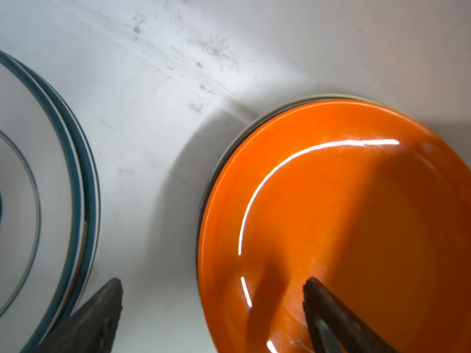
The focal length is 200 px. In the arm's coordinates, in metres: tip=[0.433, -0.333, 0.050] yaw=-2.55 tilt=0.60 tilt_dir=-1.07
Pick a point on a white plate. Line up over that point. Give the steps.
White plate: at (7, 212)
Going straight down, the gripper lands at: (209, 284)
Error right in the picture ≈ -0.105 m
Error up in the picture ≈ 0.033 m
Picture right, in the arm's axes = (cos(yaw), sin(yaw)) = (cos(-2.55), sin(-2.55)) = (-0.830, -0.558)
Picture up, in the arm's axes = (-sin(yaw), cos(yaw)) = (0.558, -0.830)
Move = error right × picture right + error up × picture up = -0.105 × (-0.830, -0.558) + 0.033 × (0.558, -0.830) = (0.106, 0.031) m
New position = tip + move = (0.433, -0.333) + (0.106, 0.031) = (0.539, -0.302) m
Length of the move = √(0.106² + 0.031²) = 0.110 m
Lined up before the move (within 0.02 m)? 0.110 ≥ 0.02, so no
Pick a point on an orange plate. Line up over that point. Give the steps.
Orange plate: at (344, 198)
Going straight down, the gripper lands at: (209, 284)
Error right in the picture ≈ 0.079 m
Error up in the picture ≈ 0.039 m
Picture right, in the arm's axes = (cos(yaw), sin(yaw)) = (cos(-2.55), sin(-2.55)) = (-0.830, -0.558)
Picture up, in the arm's axes = (-sin(yaw), cos(yaw)) = (0.558, -0.830)
Move = error right × picture right + error up × picture up = 0.079 × (-0.830, -0.558) + 0.039 × (0.558, -0.830) = (-0.044, -0.076) m
New position = tip + move = (0.433, -0.333) + (-0.044, -0.076) = (0.389, -0.409) m
Length of the move = √((-0.044)² + (-0.076)²) = 0.088 m
Lined up before the move (within 0.02 m)? 0.088 ≥ 0.02, so no
